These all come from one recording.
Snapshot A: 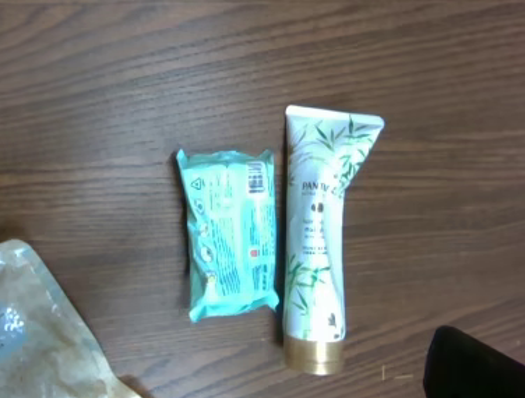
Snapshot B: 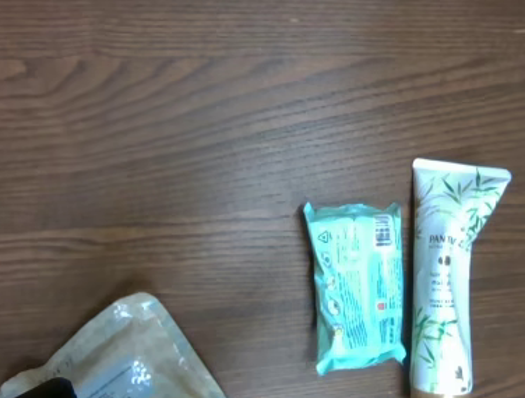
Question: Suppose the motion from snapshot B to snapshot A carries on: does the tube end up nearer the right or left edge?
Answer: Left.

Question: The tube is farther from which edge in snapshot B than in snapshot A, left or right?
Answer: Left.

